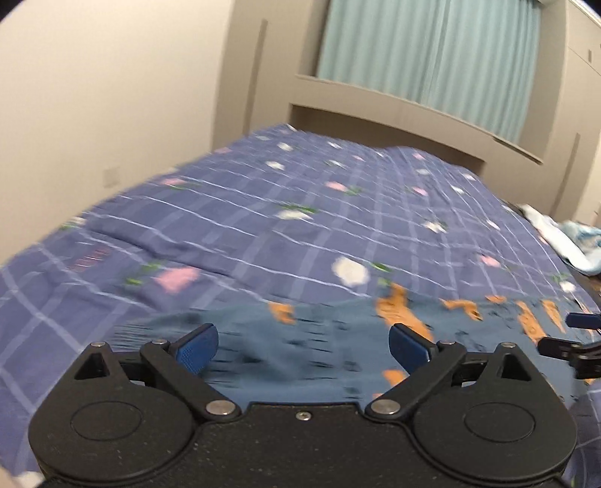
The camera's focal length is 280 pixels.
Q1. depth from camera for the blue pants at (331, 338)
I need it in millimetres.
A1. approx. 238 millimetres

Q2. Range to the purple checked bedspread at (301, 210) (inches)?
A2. approx. 18.4 inches

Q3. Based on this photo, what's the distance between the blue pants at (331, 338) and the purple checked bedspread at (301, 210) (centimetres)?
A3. approx. 27.4 centimetres

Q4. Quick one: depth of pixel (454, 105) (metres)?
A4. approx. 1.766 metres

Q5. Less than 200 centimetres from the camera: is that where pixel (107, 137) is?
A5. yep

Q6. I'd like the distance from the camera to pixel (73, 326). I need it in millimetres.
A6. approx. 180 millimetres

